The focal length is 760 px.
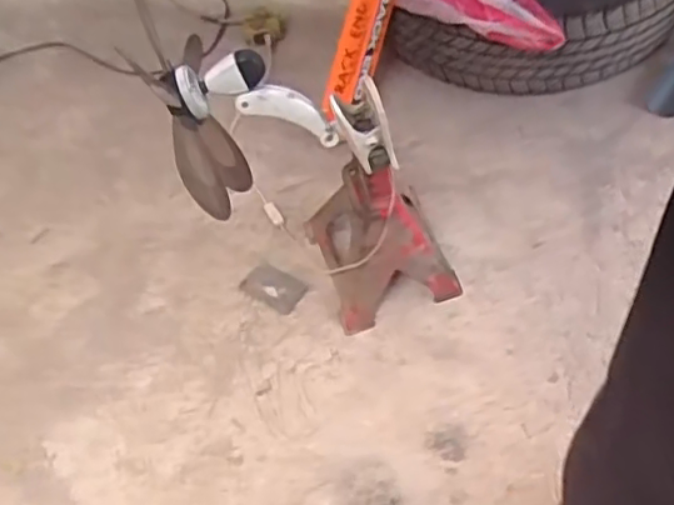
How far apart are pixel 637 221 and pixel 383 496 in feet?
2.259

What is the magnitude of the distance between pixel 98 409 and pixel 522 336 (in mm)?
752

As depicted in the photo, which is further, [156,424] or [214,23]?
[214,23]

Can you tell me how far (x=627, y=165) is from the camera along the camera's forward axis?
149.7 centimetres

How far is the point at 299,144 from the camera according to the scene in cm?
154.2

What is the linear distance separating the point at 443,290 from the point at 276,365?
32.3 centimetres

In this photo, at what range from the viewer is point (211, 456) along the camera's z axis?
1276 mm

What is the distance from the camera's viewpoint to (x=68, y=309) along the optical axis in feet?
4.605

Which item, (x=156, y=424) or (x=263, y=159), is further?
(x=263, y=159)

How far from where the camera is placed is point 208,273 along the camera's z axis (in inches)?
56.53

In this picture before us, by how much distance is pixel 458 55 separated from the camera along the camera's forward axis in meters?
1.493

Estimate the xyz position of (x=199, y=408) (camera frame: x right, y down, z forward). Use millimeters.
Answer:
(-240, 272, 1331)

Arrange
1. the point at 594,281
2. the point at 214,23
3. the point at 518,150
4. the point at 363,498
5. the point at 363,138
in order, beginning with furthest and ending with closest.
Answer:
the point at 214,23
the point at 518,150
the point at 594,281
the point at 363,498
the point at 363,138

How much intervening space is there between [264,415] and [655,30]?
106.6 centimetres

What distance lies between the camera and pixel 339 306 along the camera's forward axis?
1378 millimetres

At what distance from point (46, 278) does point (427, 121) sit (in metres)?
0.810

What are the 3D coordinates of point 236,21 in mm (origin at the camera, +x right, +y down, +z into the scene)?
(-222, -511, 1689)

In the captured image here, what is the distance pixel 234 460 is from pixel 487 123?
84.2 cm

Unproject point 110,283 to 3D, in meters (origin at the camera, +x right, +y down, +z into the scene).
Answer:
(-0.426, 0.058, 1.432)

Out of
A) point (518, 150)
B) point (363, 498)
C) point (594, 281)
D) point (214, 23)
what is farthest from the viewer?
point (214, 23)

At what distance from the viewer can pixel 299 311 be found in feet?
4.659

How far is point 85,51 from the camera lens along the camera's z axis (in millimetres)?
1722

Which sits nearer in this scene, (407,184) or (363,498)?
(363,498)
